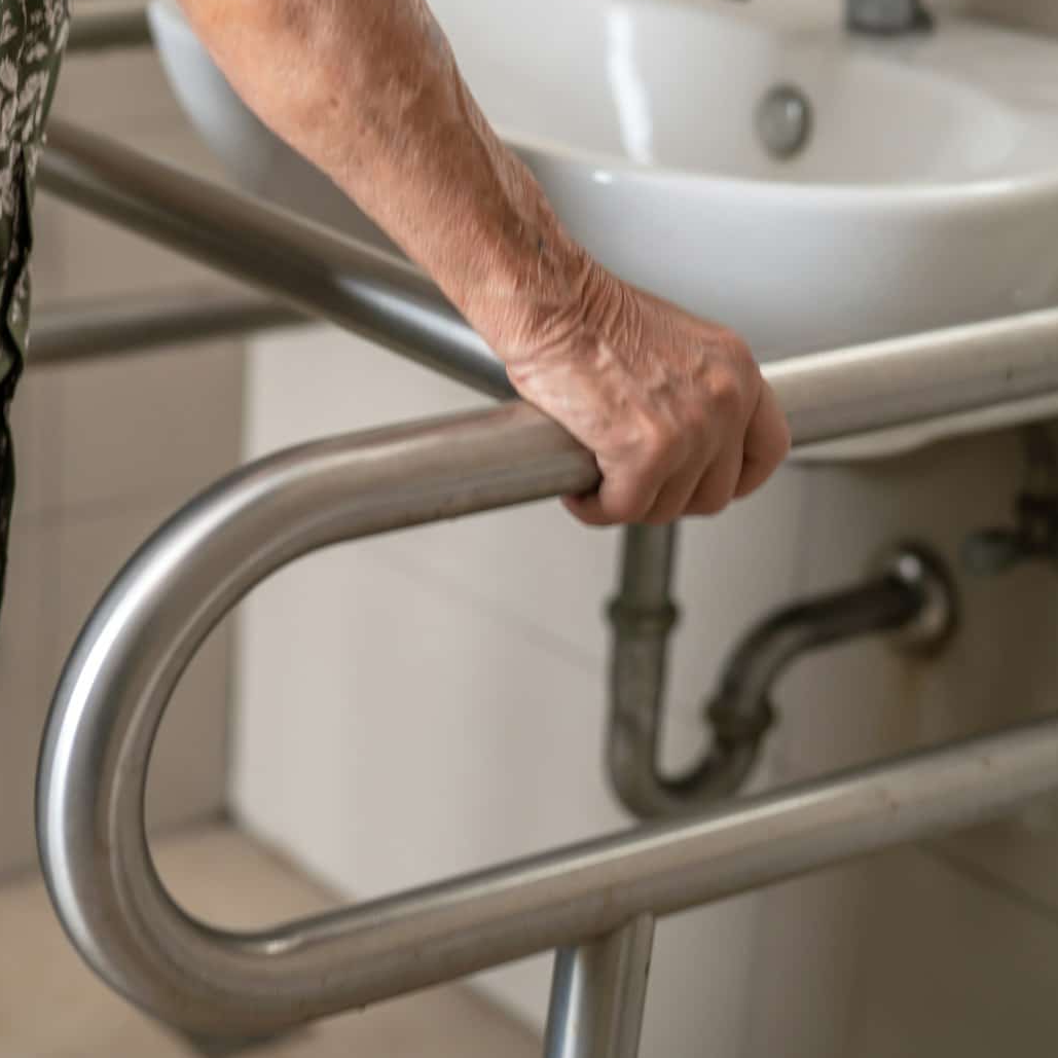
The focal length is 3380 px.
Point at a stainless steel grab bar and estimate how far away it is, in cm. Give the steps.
Pixel: (268, 252)
Edges: (46, 145), (503, 371)
Apparent span = sqrt((503 - 46)^2 + (371 - 145)^2) = 510 px
Physical span ≈ 21.6 cm
Depth = focal length * physical span / apparent span = 3380 * 21.6 / 510 = 143.2 cm
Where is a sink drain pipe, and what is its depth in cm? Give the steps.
Pixel: (745, 669)
Edges: (610, 727), (943, 567)
Apparent span = sqrt((943 - 610)^2 + (727 - 567)^2) = 369 px
Physical span ≈ 21.5 cm
Depth = focal length * physical span / apparent span = 3380 * 21.5 / 369 = 196.9 cm
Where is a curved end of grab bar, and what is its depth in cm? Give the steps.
Pixel: (174, 634)
Edges: (69, 937), (408, 425)
Apparent span = sqrt((408 - 69)^2 + (937 - 425)^2) = 614 px
Physical span ≈ 21.9 cm
Depth = focal length * physical span / apparent span = 3380 * 21.9 / 614 = 120.6 cm
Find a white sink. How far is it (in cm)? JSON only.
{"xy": [867, 180], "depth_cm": 180.4}
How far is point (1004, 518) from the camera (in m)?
1.912
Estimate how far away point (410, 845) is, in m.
2.525
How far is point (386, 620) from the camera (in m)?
2.504
